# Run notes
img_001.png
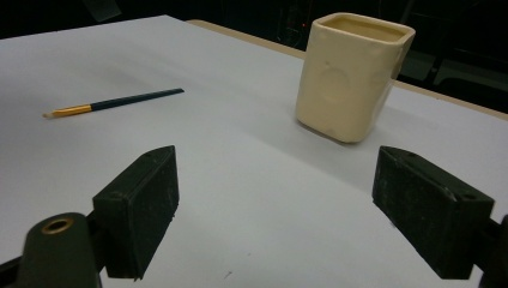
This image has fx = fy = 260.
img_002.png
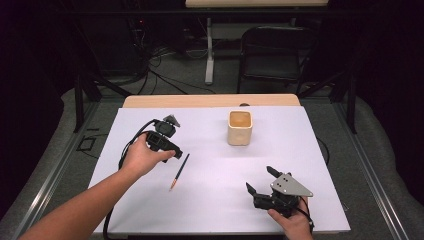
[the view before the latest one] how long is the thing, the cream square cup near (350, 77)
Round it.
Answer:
13cm
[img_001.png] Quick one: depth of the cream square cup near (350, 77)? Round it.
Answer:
23cm
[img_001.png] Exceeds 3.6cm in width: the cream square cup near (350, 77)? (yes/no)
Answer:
yes
